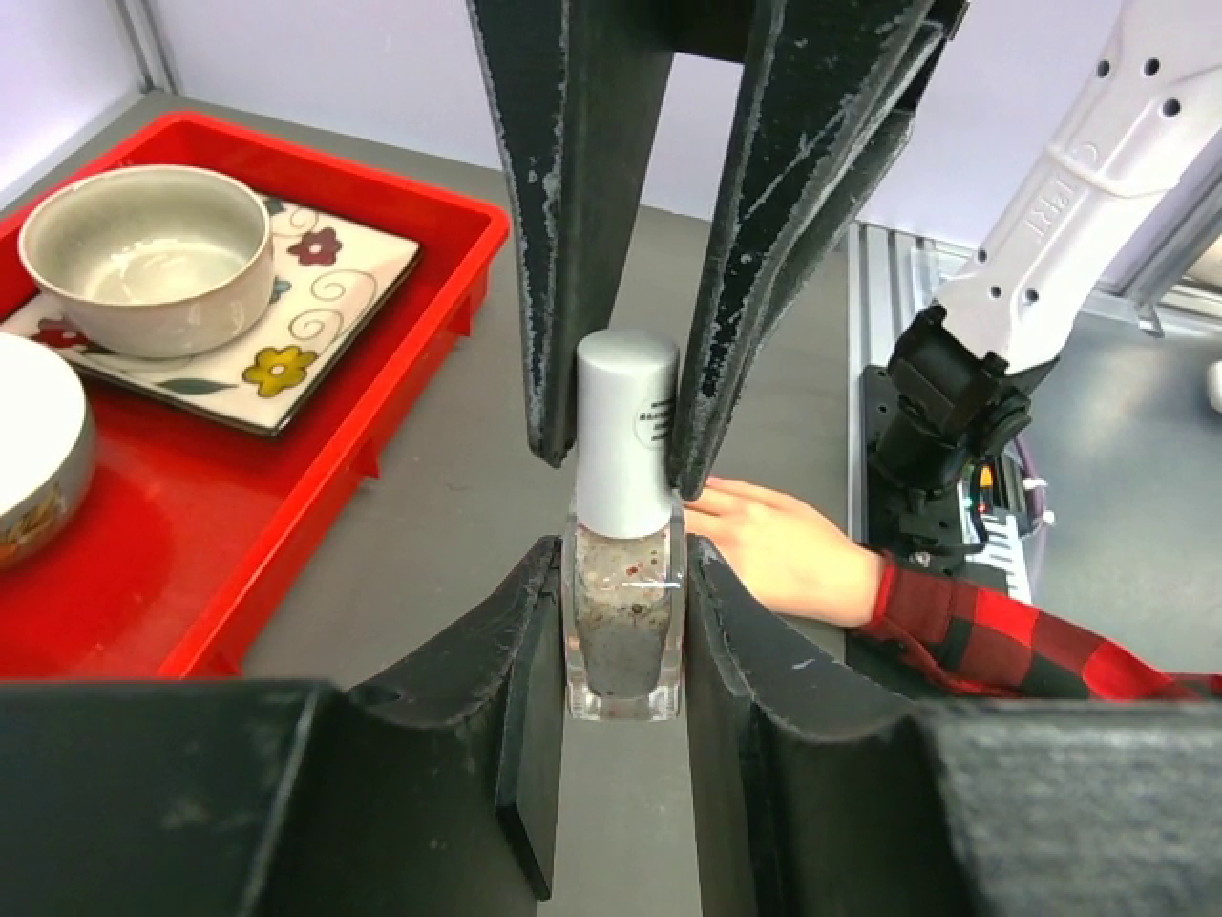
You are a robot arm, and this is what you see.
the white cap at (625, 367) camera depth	11 centimeters.
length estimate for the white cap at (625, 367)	3 centimeters.
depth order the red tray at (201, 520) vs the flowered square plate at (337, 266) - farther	The flowered square plate.
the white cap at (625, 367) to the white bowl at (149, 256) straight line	56 centimeters.
